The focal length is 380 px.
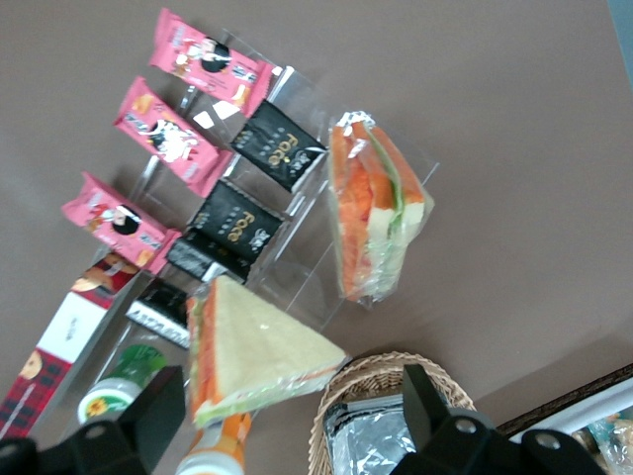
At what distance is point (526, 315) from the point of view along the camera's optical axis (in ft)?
1.748

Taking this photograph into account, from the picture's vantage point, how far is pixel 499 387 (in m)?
0.561

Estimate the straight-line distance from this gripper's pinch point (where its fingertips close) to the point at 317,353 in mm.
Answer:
181

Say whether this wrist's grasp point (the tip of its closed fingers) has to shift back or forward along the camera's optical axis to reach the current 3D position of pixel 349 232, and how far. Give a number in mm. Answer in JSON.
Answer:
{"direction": "forward", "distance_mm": 94}

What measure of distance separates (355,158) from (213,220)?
0.517 ft

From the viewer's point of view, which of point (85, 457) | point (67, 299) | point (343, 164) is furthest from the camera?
point (67, 299)

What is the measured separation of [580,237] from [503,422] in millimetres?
299

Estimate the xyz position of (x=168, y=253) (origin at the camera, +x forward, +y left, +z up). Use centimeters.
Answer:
(33.6, 13.4, -1.4)

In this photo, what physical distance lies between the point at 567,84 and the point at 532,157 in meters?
0.092

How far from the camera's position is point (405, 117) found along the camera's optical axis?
45.7 cm

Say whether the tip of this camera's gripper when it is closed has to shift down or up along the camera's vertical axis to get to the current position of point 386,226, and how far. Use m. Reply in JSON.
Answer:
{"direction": "up", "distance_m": 0.061}

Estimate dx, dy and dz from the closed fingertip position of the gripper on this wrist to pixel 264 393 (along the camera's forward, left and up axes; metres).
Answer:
(0.121, 0.031, -0.060)

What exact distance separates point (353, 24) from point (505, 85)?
0.642 ft

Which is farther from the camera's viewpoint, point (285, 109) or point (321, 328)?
point (321, 328)

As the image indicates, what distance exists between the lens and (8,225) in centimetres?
46.6

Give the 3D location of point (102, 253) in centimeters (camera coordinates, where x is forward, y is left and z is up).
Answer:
(47.5, 27.4, -2.0)

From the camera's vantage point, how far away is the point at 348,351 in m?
0.533

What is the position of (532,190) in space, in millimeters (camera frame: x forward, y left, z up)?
(488, -273, 61)

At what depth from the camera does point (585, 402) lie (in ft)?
1.771

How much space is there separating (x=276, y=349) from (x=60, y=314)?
23.9 centimetres

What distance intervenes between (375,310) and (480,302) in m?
0.146

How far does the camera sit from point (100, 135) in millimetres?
445

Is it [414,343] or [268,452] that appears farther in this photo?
[268,452]

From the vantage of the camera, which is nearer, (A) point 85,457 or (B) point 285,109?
(A) point 85,457

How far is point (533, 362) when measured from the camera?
1.815 ft

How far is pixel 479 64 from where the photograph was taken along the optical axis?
0.446 meters

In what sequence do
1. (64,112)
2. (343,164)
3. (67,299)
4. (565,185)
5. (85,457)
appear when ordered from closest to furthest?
(85,457)
(343,164)
(67,299)
(64,112)
(565,185)
